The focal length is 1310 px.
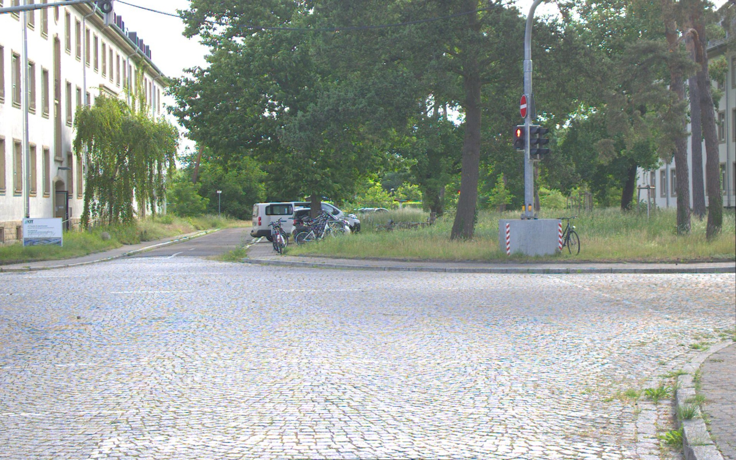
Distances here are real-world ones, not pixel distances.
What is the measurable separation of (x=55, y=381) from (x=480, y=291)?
1233 centimetres

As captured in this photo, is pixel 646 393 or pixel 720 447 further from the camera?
pixel 646 393

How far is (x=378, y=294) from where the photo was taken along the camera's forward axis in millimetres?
22374

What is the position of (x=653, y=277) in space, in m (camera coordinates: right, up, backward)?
(5.71, -1.03, -26.06)

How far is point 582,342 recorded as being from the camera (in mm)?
14617

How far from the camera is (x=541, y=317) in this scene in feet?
58.5

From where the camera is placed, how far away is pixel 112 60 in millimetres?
74660

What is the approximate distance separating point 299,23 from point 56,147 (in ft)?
42.8

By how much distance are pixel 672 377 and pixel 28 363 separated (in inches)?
241

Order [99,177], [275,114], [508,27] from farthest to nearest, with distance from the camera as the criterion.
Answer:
1. [99,177]
2. [275,114]
3. [508,27]

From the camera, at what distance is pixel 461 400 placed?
34.0 ft

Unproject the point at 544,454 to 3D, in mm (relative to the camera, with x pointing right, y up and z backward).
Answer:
(1120, -1425, -8225)

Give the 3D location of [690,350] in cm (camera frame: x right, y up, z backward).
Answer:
(351, -135, -1420)

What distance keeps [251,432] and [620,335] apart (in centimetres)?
755

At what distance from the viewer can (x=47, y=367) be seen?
12545mm

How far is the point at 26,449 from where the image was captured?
8227mm

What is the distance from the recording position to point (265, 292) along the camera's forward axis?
22602mm

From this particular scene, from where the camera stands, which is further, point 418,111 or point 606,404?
point 418,111

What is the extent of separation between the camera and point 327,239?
40.5 metres

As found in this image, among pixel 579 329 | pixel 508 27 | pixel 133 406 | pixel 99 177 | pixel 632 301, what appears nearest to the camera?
pixel 133 406

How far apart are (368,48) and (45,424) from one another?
101 feet

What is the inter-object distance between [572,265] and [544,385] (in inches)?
808
